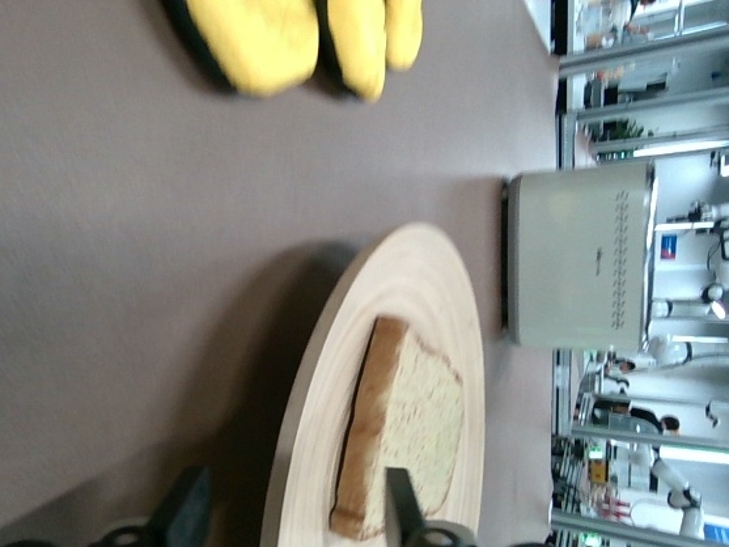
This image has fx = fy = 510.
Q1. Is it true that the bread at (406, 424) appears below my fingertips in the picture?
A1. no

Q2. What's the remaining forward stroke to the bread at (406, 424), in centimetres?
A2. 10

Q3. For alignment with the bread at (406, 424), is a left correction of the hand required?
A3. no

